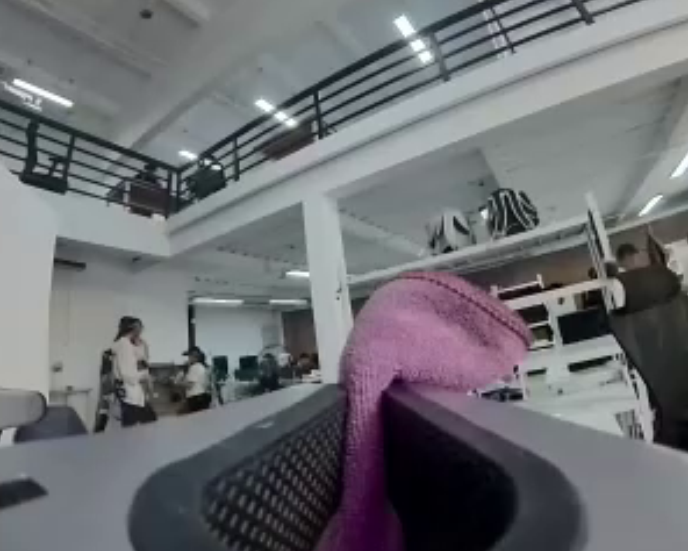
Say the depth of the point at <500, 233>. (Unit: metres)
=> 2.202
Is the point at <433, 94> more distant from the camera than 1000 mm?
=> Yes
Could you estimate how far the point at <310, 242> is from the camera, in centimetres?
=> 299.6
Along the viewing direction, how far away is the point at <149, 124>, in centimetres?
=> 552.5
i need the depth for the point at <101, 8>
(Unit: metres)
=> 3.948
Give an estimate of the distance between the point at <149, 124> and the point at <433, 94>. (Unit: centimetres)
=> 544.5
